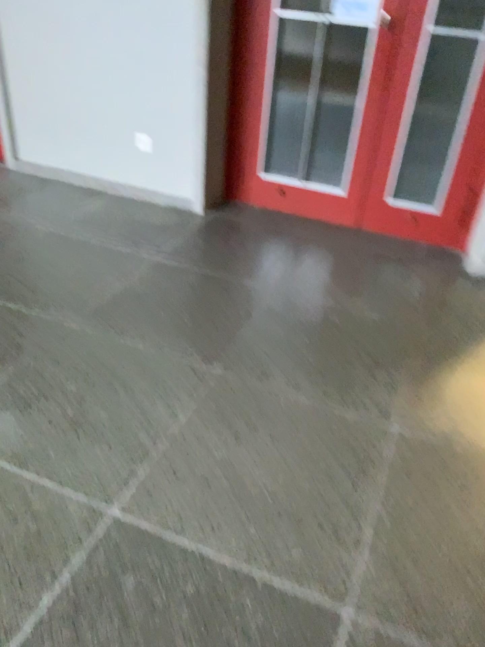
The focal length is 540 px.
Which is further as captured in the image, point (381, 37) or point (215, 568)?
point (381, 37)

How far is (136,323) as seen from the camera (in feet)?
7.41

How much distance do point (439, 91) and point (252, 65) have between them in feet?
3.40

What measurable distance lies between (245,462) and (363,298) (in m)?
1.18

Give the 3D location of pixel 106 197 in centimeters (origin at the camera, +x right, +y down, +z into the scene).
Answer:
(-85, -75, 336)

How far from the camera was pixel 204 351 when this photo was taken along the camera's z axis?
2.13m

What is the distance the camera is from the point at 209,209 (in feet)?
10.8

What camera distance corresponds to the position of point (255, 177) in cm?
334

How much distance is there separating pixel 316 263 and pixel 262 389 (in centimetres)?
107

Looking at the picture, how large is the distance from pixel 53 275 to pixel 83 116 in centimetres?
129

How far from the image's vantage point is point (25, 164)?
3650 millimetres

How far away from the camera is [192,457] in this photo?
5.51 ft

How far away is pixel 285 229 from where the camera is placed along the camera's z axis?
314cm

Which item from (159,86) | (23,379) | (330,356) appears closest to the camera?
(23,379)

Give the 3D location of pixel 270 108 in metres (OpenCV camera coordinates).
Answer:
(0.17, -1.22, 3.13)

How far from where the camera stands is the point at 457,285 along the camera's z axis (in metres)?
2.73

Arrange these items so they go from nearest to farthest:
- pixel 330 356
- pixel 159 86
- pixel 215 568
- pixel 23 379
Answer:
pixel 215 568, pixel 23 379, pixel 330 356, pixel 159 86

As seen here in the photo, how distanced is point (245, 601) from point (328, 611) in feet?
0.67

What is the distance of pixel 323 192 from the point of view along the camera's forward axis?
3211 mm

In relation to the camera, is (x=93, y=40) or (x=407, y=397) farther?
(x=93, y=40)

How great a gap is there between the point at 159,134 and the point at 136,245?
0.76 m

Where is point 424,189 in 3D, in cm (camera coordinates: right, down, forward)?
(102, -71, 299)

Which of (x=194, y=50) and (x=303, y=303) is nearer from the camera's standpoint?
(x=303, y=303)
